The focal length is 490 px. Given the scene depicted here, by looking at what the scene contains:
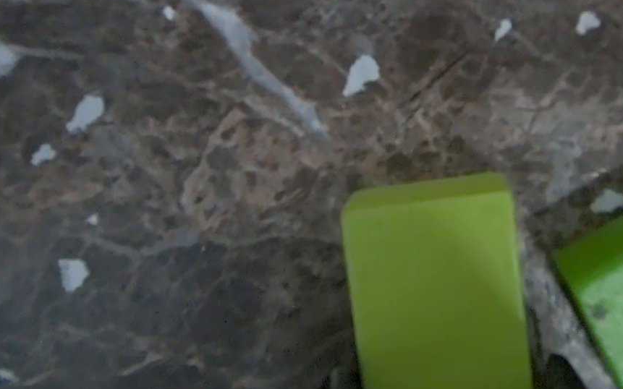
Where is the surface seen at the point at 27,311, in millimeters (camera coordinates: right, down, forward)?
(-54, 20, 122)

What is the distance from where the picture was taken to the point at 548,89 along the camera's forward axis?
0.279ft

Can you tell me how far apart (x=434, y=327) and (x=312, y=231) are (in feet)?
0.101

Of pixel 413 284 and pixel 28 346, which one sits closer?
pixel 413 284

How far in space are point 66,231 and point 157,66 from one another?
0.036 metres

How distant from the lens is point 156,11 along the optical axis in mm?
102

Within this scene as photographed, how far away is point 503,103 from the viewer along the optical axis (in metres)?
0.088

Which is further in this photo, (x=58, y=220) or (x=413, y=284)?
(x=58, y=220)

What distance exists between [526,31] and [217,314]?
8.2 centimetres

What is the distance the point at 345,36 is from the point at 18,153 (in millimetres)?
68

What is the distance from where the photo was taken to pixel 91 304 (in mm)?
118

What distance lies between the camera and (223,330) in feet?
0.371

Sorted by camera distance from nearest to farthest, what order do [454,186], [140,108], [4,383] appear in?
[454,186]
[140,108]
[4,383]

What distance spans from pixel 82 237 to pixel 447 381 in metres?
0.076

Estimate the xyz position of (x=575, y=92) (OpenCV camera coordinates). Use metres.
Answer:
(0.051, -0.018, 0.084)

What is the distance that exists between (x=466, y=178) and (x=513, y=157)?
0.013 metres

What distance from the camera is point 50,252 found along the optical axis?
0.118 m

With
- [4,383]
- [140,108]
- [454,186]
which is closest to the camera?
[454,186]

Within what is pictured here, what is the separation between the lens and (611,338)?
7.8 centimetres

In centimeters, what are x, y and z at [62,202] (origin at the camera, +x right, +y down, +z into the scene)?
(-4.7, 0.0, 11.5)

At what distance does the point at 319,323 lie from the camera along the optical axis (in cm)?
10.8

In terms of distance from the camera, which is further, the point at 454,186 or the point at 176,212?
the point at 176,212

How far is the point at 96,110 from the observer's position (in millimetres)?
109
